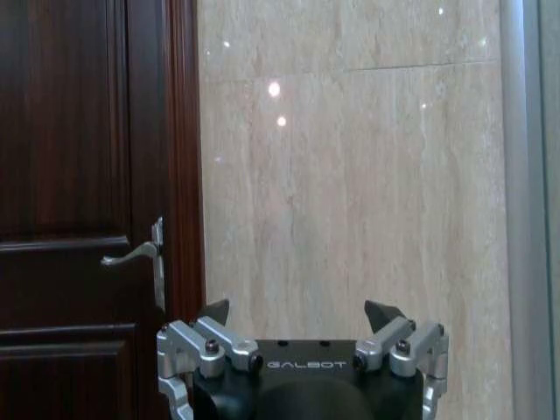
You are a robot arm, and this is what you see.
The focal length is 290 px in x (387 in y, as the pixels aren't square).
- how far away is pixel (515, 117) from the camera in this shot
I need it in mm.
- It's 439 millimeters away.
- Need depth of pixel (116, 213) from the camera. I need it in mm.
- Pixel (116, 213) sits about 593 millimeters away.
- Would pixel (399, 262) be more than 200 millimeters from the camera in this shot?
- yes
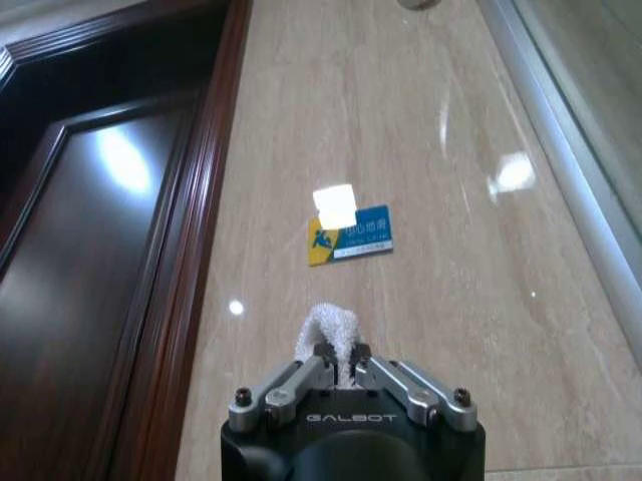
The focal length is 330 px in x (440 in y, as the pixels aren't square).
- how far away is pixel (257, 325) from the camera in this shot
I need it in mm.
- It's 439 millimeters away.
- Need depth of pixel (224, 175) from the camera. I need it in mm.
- Pixel (224, 175) sits about 584 millimeters away.
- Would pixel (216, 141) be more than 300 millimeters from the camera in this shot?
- yes
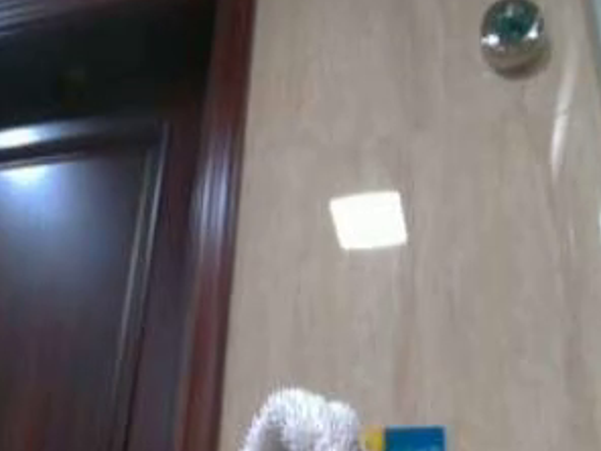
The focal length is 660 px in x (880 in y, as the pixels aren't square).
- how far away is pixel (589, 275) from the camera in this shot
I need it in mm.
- It's 807 millimeters away.
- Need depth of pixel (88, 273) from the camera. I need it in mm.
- Pixel (88, 273) sits about 1119 millimeters away.
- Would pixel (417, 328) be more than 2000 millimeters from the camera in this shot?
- no
